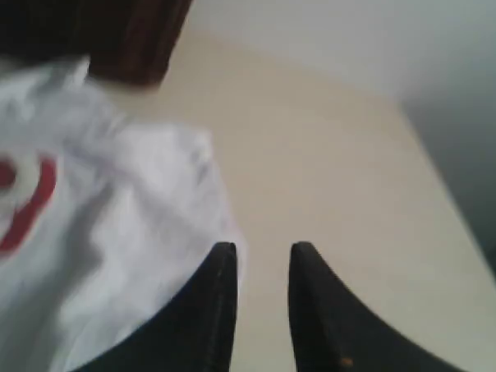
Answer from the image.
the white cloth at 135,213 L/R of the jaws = left
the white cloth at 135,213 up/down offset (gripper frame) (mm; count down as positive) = 78
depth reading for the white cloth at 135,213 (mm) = 320
